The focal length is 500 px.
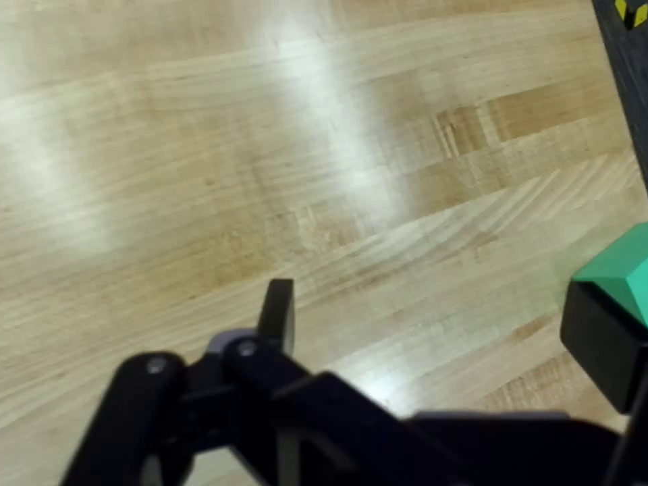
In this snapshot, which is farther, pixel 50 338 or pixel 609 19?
pixel 609 19

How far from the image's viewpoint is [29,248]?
0.205m

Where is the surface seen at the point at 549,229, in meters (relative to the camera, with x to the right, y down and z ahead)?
(0.138, -0.008, 0.299)

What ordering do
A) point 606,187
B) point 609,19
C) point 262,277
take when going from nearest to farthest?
point 262,277 → point 606,187 → point 609,19

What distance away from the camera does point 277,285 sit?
14.7 centimetres

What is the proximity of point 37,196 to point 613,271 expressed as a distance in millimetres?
297

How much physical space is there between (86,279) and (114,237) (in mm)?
21

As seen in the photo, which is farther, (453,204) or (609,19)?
(609,19)

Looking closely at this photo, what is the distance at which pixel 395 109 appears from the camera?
26.8 centimetres

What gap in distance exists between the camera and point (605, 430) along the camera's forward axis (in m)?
0.090

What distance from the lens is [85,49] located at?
0.707ft

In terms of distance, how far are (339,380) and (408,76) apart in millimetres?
218

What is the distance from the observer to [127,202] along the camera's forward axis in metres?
0.219

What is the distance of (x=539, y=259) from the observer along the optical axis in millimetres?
295

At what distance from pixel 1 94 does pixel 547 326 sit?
30.0 cm

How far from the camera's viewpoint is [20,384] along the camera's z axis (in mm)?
202

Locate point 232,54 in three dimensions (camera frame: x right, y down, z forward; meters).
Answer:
(-0.044, -0.090, 0.239)

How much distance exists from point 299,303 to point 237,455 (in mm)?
132

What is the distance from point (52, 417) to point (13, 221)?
81 mm

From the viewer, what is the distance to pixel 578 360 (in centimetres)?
14.8

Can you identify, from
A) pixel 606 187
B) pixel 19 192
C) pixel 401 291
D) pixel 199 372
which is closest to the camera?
pixel 199 372

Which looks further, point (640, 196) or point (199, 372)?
point (640, 196)

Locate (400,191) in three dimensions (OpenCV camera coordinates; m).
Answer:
(0.042, -0.028, 0.266)
